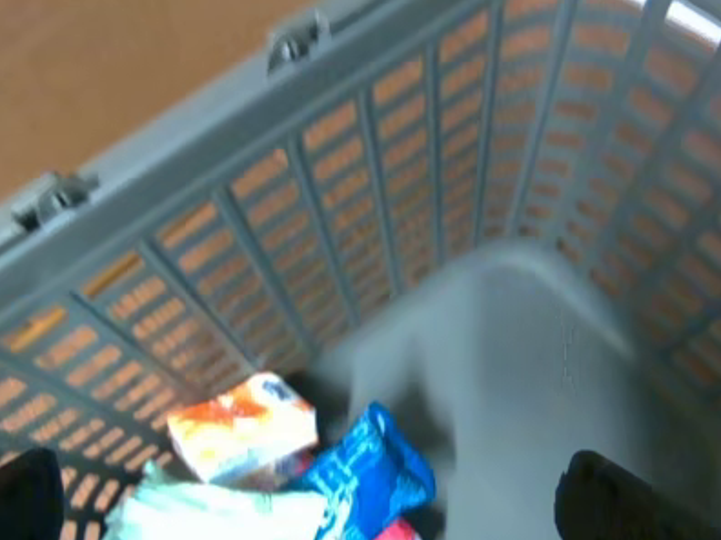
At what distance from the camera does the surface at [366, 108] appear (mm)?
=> Maybe 248 mm.
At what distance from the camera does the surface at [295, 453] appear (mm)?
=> Maybe 350 mm.
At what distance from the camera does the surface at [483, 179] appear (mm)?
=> Maybe 363 mm.
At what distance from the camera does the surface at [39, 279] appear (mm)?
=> Maybe 208 mm.
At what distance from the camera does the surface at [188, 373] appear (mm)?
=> Maybe 317 mm.
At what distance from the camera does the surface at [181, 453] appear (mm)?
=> Maybe 352 mm.
